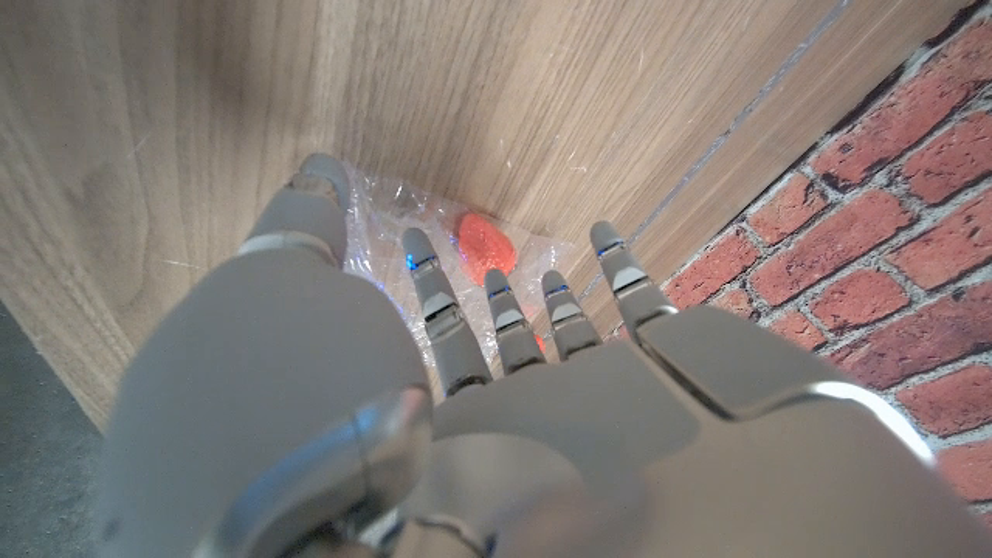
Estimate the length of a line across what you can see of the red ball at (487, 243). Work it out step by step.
Real size ≈ 3.6 cm
Endpoints: (460, 254), (508, 235)
Size in the image = √((508 − 460)² + (254 − 235)²) = 52 px
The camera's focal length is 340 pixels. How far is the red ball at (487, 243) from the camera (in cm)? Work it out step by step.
Distance from the camera = focal length × real size / size in the image = 340 × 3.6 / 52 = 23.5 cm
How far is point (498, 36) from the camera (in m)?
0.156
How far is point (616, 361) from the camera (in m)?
0.071
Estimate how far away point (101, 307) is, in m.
0.162
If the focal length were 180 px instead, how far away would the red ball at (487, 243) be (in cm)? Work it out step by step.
Distance from the camera = focal length × real size / size in the image = 180 × 3.6 / 52 = 12.5 cm
